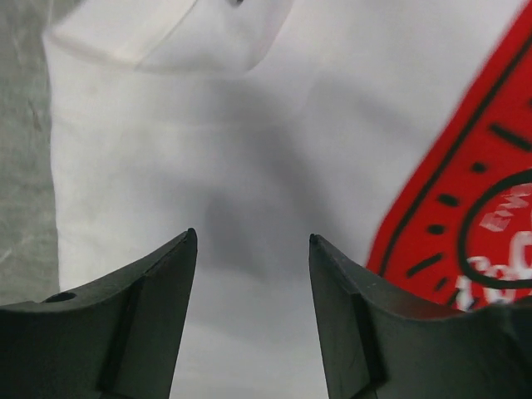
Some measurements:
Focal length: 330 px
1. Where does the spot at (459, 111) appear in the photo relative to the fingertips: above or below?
above
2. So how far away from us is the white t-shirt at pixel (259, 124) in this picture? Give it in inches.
6.0 in
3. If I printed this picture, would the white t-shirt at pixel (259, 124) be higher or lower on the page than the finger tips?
higher
